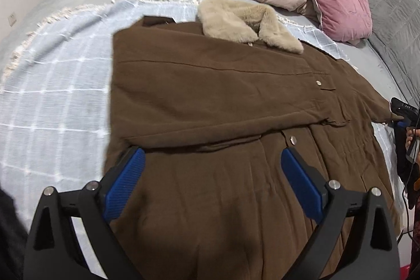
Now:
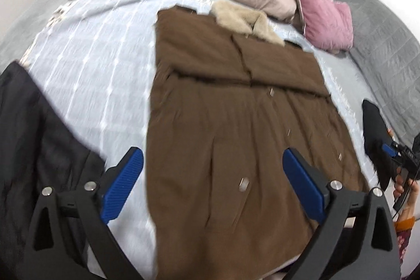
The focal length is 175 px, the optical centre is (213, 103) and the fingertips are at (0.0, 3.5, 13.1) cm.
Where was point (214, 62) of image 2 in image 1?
[198, 113]
